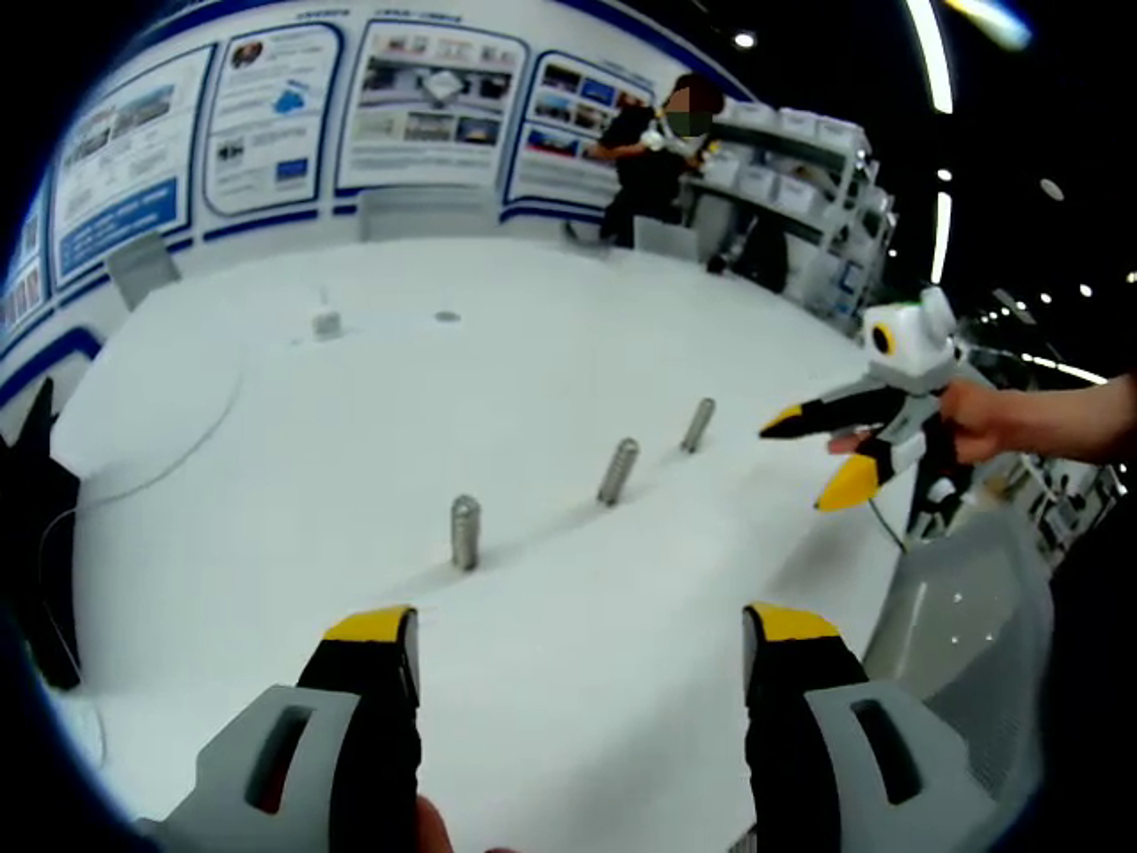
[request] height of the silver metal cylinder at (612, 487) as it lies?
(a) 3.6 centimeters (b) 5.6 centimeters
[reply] (b) 5.6 centimeters
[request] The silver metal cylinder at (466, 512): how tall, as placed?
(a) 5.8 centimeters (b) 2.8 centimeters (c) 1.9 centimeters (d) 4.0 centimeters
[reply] (a) 5.8 centimeters
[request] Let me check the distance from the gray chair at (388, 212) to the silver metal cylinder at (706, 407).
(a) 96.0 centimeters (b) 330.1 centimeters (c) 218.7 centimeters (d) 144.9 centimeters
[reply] (a) 96.0 centimeters
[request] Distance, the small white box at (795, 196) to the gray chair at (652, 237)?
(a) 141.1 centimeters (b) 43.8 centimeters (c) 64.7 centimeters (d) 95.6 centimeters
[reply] (a) 141.1 centimeters
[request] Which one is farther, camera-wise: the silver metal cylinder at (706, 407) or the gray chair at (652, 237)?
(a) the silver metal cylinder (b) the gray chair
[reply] (b) the gray chair
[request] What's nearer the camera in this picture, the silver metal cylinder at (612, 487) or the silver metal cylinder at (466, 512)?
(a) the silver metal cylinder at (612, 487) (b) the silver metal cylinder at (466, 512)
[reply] (b) the silver metal cylinder at (466, 512)
